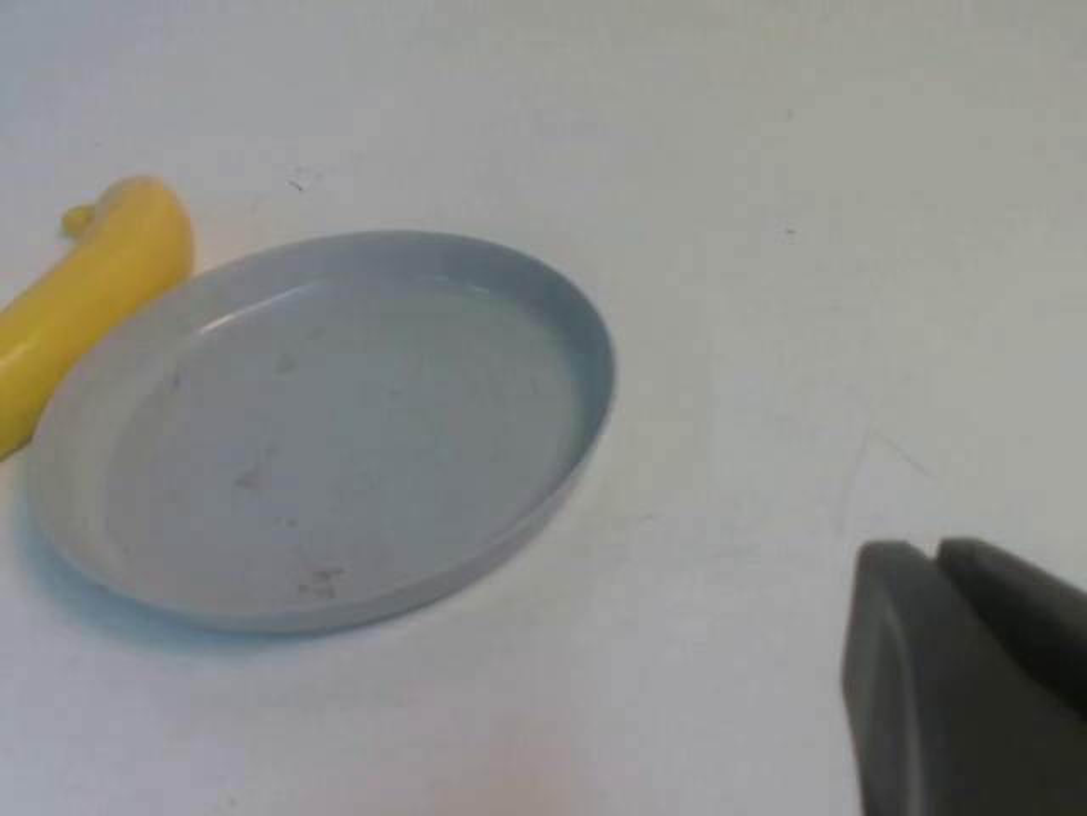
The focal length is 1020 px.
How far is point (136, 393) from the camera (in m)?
0.36
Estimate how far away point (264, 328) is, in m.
0.39
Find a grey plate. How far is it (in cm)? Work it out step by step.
Pixel: (342, 427)
Edges: (40, 521), (611, 347)
Size in pixels = √((611 - 40)² + (521 - 347)²) = 597 px
Real size ≈ 18.6 cm
Distance = focal length × real size / size in pixels = 1020 × 18.6 / 597 = 31.8 cm
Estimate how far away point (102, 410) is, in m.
0.35
